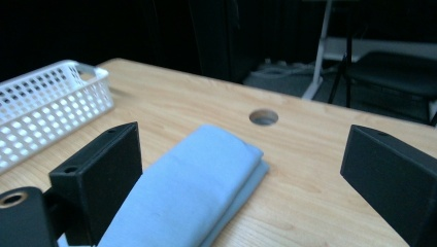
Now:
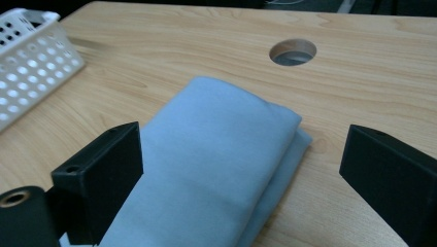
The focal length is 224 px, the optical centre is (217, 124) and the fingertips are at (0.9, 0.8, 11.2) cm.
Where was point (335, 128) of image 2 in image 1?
[284, 164]
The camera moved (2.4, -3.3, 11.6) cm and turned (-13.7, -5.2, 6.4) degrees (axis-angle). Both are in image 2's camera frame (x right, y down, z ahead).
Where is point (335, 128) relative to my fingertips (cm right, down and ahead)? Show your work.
Match in image 1: (284, 164)
Lens distortion: small
Without the rotation = (284, 164) rotated by (13.7, 5.2, -6.4) degrees = (307, 101)
Parallax in x = 307 - 335 = -28 px
Pixels from centre = 307 - 217 = 90 px
Depth = (focal length * move right - pixels from centre * move ahead) / parallax = (224 * 2.4 - 90 * 11.6) / (-28) = (537.6 - 1044) / (-28) = -506.4 / (-28) = 18.1 cm
Right of the camera = (x - centre x) * depth / focal length = (335 - 217) * 18.1 / 224 = 9.5 cm
Down from the camera = (y - centre y) * depth / focal length = (128 - 124) * 18.1 / 224 = 0.3 cm
Offset = (right, down, depth) - fingertips = (9.5, 0.3, 18.1) - (0.9, 0.8, 11.2) = (8.6, -0.5, 6.9) cm
Between the fingers? no
